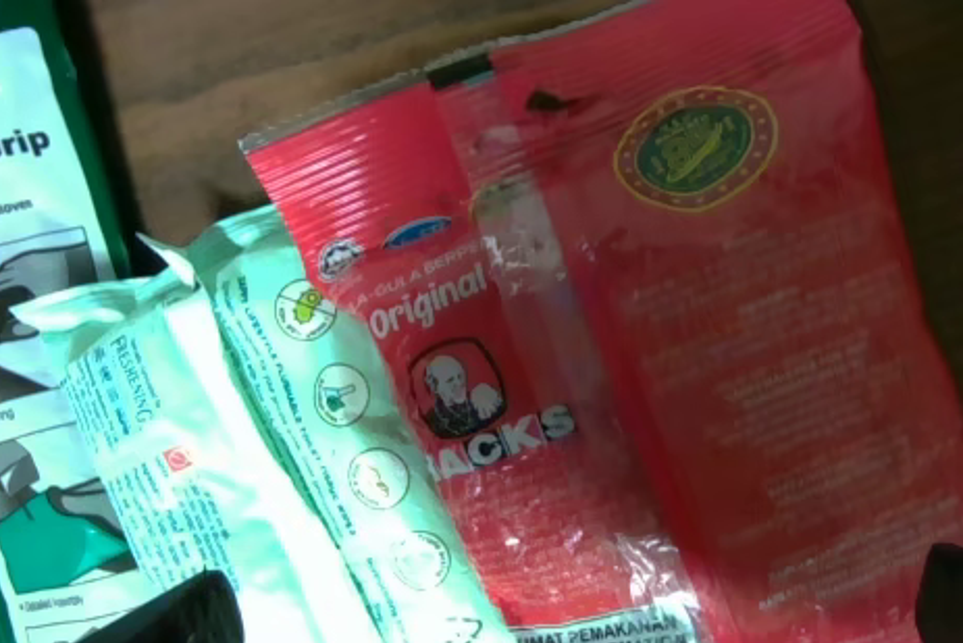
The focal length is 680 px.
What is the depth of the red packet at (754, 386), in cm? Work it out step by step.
Real span ≈ 9.1 cm
Opposite edges: (441, 487), (926, 331)
Span in pixels = sqrt((926 - 441)^2 + (487 - 331)^2) = 509 px
Distance = focal length * real span / span in pixels = 680 * 9.1 / 509 = 12.2 cm
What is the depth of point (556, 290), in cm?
11.9
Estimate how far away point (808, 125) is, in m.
0.117
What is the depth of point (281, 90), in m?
0.158
